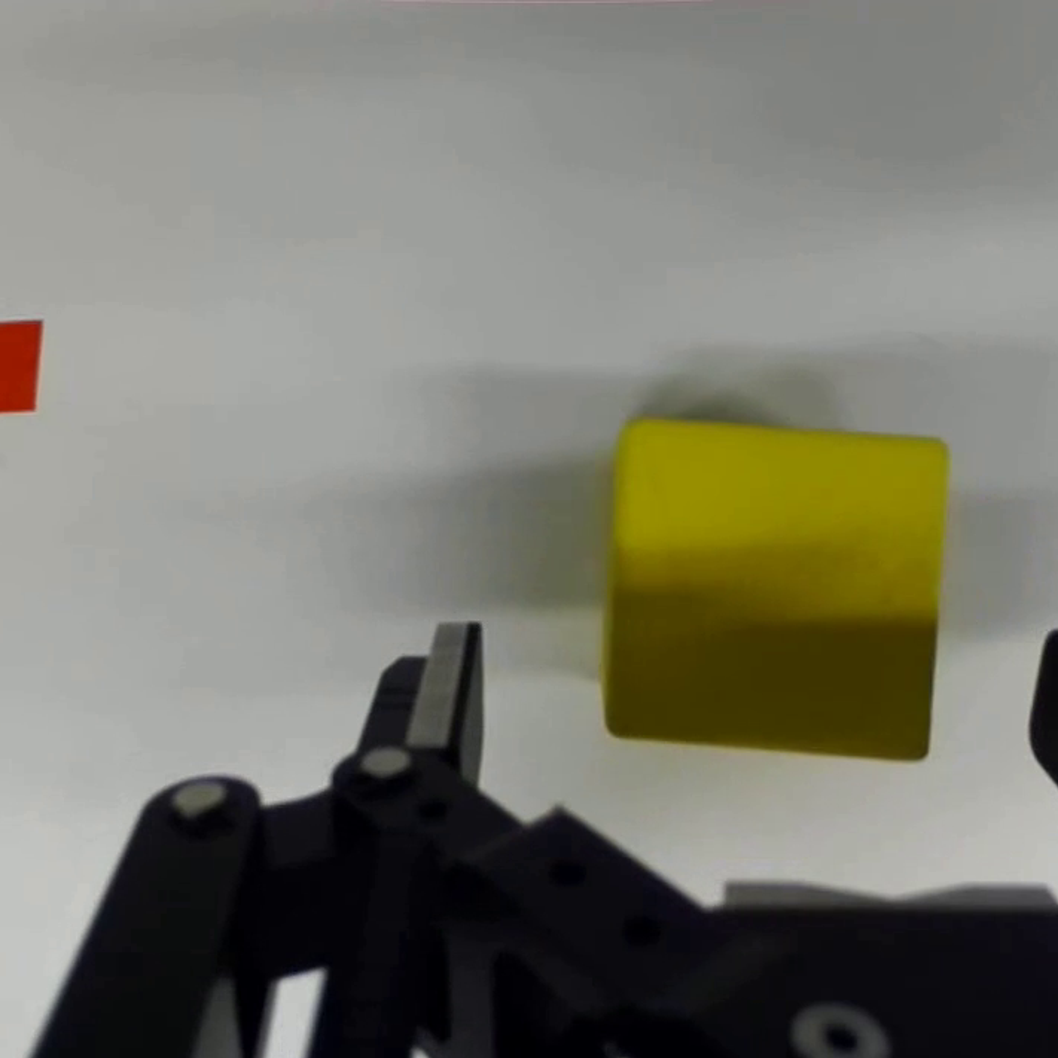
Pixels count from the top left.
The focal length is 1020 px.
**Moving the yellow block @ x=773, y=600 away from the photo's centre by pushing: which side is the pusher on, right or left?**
Left

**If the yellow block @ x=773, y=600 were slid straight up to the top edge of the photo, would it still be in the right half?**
Yes

